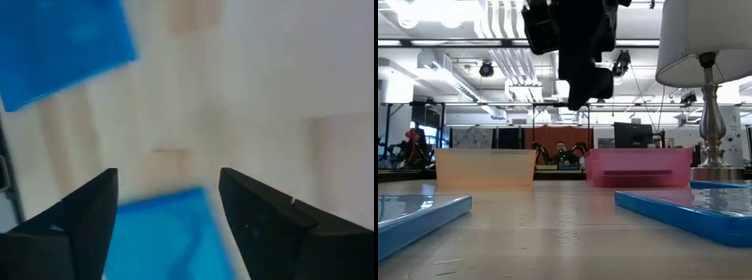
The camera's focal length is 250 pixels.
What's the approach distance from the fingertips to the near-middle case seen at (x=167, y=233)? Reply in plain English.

Approximately 10.4 cm.

